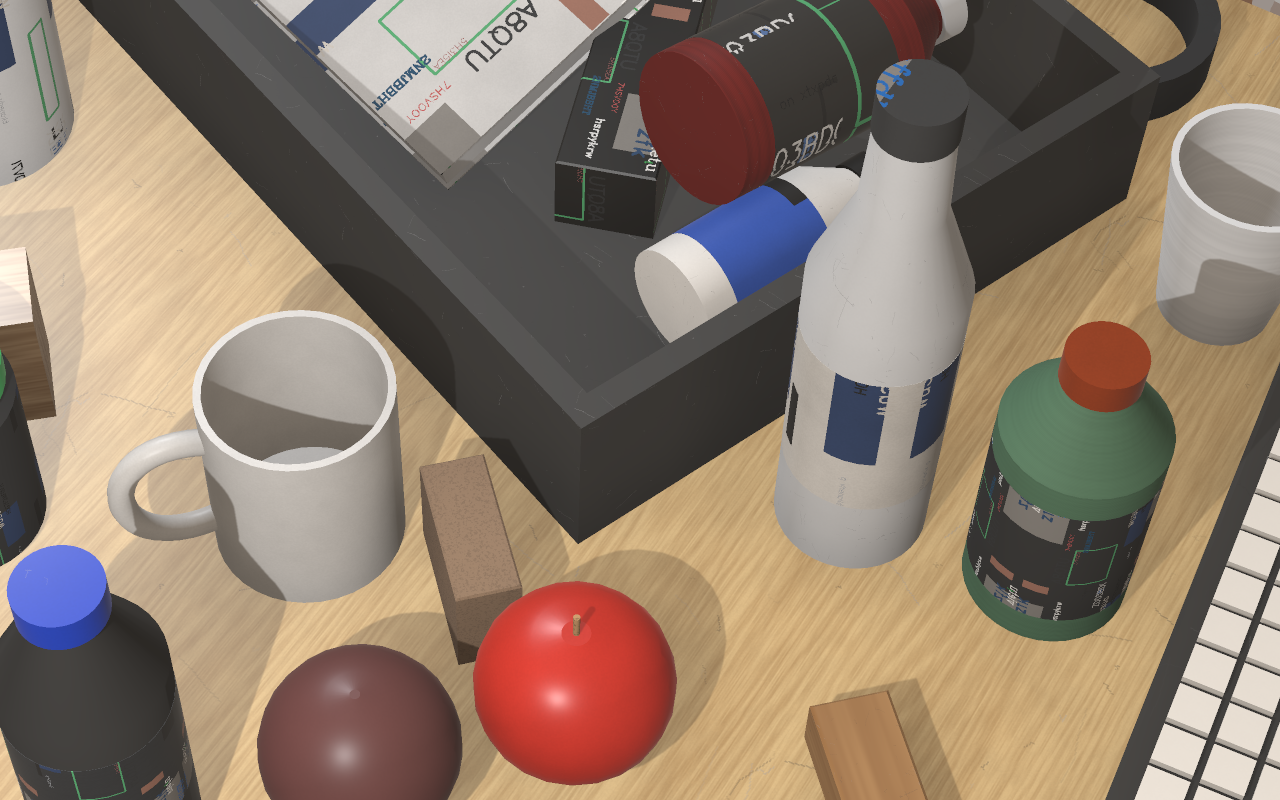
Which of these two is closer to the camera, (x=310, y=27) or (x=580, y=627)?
(x=580, y=627)

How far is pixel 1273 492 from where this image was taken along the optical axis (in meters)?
0.983

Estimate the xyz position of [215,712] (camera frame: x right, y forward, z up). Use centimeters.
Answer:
(-15.6, 92.7, -11.5)

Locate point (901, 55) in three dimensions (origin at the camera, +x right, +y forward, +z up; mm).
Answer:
(106, 1025, 140)

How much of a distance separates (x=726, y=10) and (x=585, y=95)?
119 millimetres

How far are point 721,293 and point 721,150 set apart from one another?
0.187 feet

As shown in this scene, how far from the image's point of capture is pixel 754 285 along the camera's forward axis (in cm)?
100.5

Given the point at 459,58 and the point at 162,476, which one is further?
the point at 459,58

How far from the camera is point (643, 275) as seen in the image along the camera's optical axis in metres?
1.024

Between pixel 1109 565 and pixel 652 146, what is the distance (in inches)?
10.52

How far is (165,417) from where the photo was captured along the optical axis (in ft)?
3.306

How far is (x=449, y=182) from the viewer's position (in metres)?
1.082

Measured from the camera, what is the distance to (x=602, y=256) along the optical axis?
41.84 inches

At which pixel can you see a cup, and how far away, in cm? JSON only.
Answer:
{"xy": [1213, 249], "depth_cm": 99.6}

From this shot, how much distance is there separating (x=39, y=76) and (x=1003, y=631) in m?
0.453

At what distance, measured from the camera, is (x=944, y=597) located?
96.9 cm

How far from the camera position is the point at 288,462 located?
99.1 centimetres
